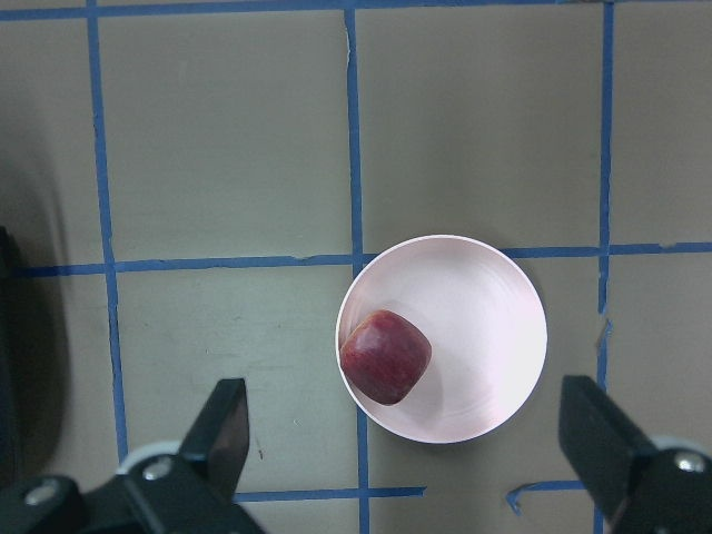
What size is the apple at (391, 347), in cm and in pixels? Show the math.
Actual span ≈ 7.3 cm
Opposite edges: (358, 388), (412, 323)
Apparent span = √((412 - 358)² + (388 - 323)²) = 85 px
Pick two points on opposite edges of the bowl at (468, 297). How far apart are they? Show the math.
Actual span ≈ 19.7 cm
Opposite edges: (367, 265), (514, 412)
Apparent span = √((514 - 367)² + (412 - 265)²) = 208 px
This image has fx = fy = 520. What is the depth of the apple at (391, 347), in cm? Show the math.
Depth = focal length × actual span / apparent span = 520 × 7.3 / 85 = 44.7 cm
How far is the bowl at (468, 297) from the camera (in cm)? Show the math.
Depth = focal length × actual span / apparent span = 520 × 19.7 / 208 = 49.2 cm
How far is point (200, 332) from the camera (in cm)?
50.9
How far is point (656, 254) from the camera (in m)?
0.51
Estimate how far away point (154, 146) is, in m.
0.49
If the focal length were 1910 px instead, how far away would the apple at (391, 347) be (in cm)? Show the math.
Depth = focal length × actual span / apparent span = 1910 × 7.3 / 85 = 164.0 cm
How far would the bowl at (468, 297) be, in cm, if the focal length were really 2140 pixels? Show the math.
Depth = focal length × actual span / apparent span = 2140 × 19.7 / 208 = 202.7 cm
